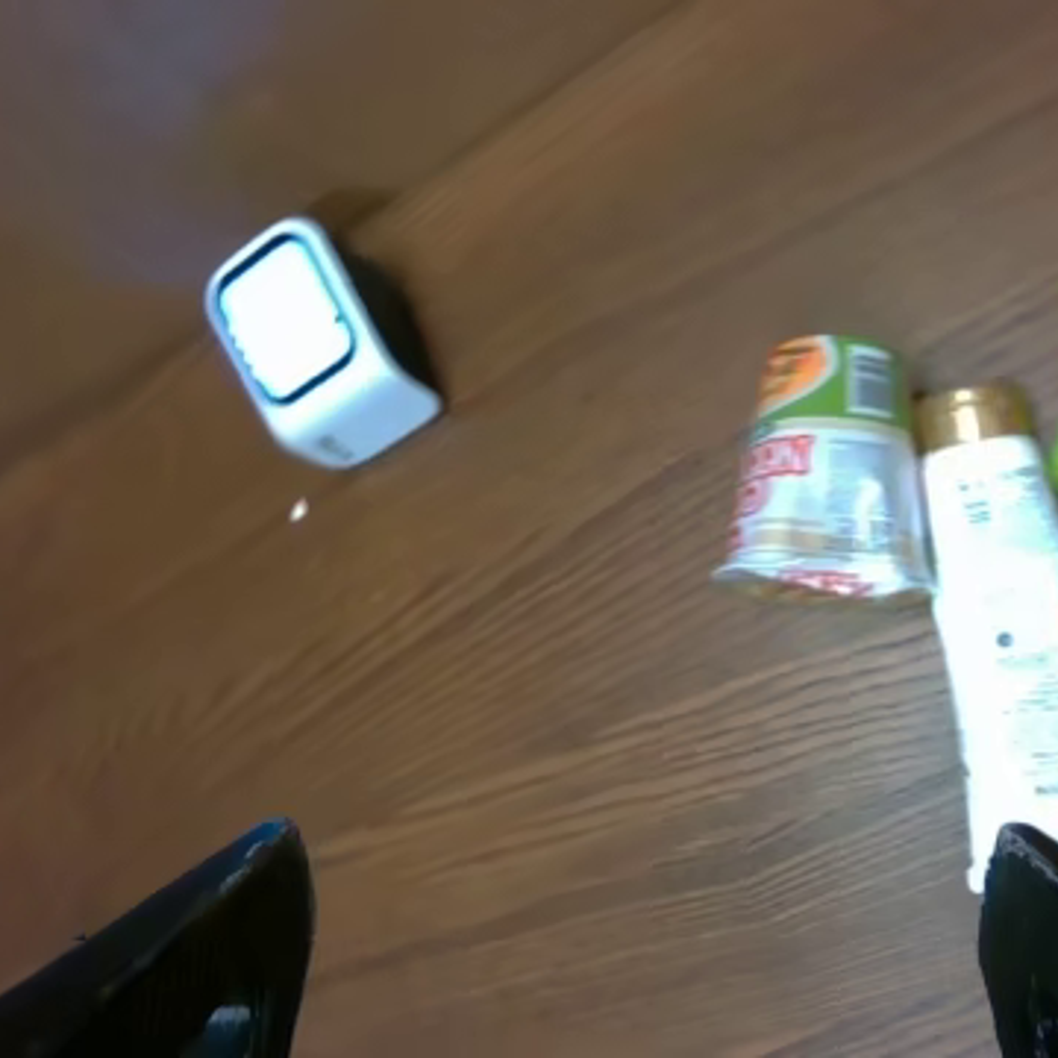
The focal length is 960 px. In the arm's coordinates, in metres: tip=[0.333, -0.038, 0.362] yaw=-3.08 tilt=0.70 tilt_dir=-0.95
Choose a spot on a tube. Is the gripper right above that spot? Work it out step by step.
Tube: pixel (1033, 662)
Where the gripper would land: (975, 720)
Offset right in the image ≈ 0.023 m
Offset up in the image ≈ 0.024 m
Image right, in the arm's axes = (cos(yaw), sin(yaw)) = (cos(-3.08), sin(-3.08)) = (-0.998, -0.062)
Image up, in the arm's axes = (-sin(yaw), cos(yaw)) = (0.062, -0.998)
Move = offset right × image right + offset up × image up = 0.023 × (-0.998, -0.062) + 0.024 × (0.062, -0.998) = (-0.021, -0.025) m
New position = tip + move = (0.333, -0.038) + (-0.021, -0.025) = (0.312, -0.063) m
Distance to move = √((-0.021)² + (-0.025)²) = 0.033 m
Lined up (within 0.02 m)? 0.033 ≥ 0.02, so no
